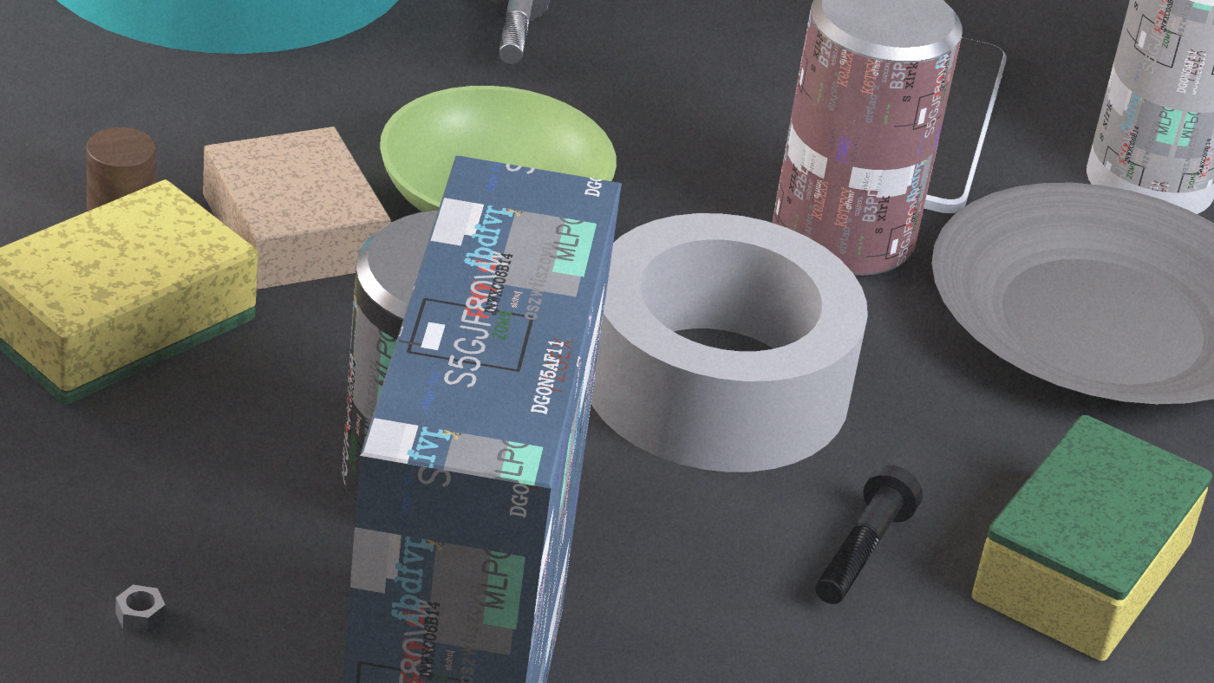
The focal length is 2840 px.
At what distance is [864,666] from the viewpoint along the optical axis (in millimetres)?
1080

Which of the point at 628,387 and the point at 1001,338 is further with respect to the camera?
the point at 1001,338

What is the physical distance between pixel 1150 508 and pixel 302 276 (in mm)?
374

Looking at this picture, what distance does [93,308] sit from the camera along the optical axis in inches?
44.86

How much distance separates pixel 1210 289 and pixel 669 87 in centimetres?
28.1

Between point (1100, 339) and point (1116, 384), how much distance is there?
3.2 cm

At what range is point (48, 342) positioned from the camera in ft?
3.726

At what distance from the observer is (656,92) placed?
1.379 metres

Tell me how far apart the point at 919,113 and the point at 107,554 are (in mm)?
397

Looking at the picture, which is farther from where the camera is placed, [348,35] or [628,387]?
[348,35]

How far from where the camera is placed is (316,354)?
119.1 cm

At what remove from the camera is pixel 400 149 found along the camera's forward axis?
1.288 m

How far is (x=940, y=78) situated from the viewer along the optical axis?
1219 mm

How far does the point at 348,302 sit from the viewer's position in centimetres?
122.2

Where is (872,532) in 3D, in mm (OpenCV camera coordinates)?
(104, 75, 1117)

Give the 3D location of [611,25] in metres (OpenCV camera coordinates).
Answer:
(0.002, -0.158, 1.423)
